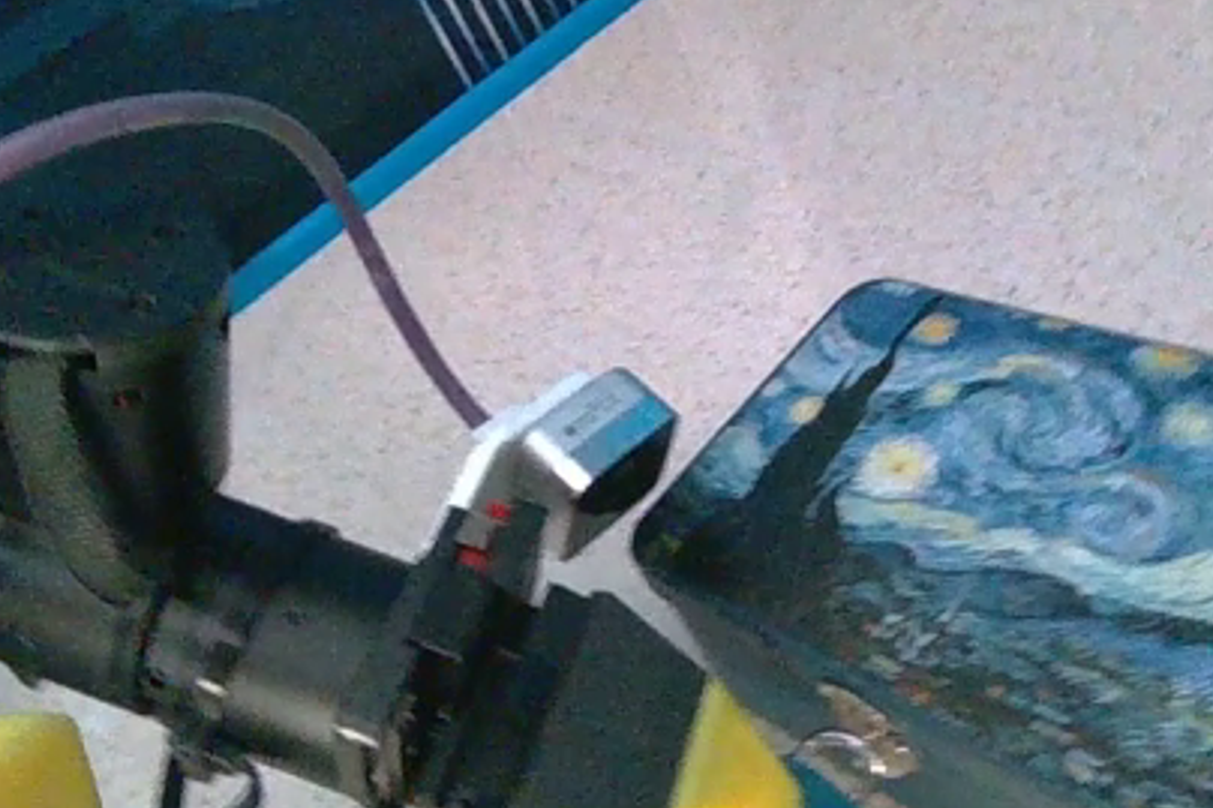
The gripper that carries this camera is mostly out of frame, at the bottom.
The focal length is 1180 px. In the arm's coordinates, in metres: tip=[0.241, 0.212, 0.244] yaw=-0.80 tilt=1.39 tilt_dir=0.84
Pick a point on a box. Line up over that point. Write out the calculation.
Box: pixel (1106, 536)
Spot straight below the gripper: below the picture
Error right in the picture ~ 0.052 m
Error up in the picture ~ 0.144 m
Picture right, in the arm's axes = (cos(yaw), sin(yaw)) = (cos(-0.80), sin(-0.80)) = (0.697, -0.717)
Picture up, in the arm's axes = (-sin(yaw), cos(yaw)) = (0.717, 0.697)
Move = error right * picture right + error up * picture up = 0.052 * (0.697, -0.717) + 0.144 * (0.717, 0.697) = (0.139, 0.063) m
Goal = tip + move = (0.241, 0.212) + (0.139, 0.063) = (0.380, 0.275) m
Length of the move = sqrt(0.139**2 + 0.063**2) = 0.153 m
Already lined up (within 0.02 m)? 0.153 >= 0.02, so no
